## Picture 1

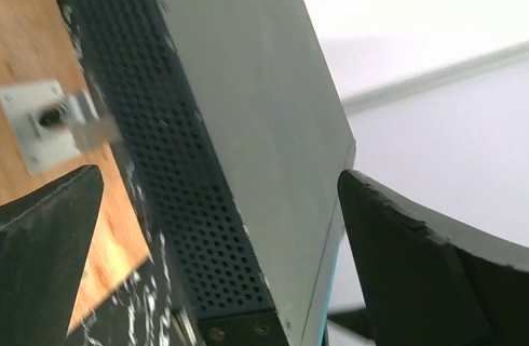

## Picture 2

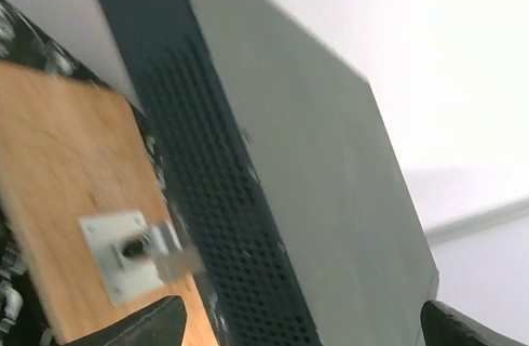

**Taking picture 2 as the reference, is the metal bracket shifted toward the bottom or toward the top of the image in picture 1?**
toward the top

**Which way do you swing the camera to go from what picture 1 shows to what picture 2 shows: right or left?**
left

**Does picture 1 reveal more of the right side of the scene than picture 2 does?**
yes

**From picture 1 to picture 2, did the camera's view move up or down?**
up

